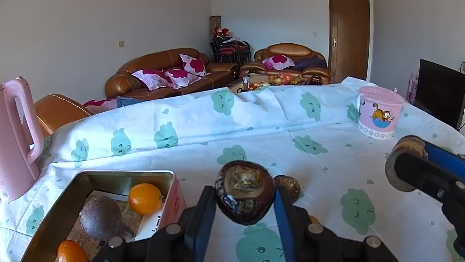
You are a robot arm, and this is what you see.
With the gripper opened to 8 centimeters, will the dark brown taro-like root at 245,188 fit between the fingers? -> yep
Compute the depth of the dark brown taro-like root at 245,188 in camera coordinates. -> 10.8 centimeters
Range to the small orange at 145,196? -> 18.4 centimeters
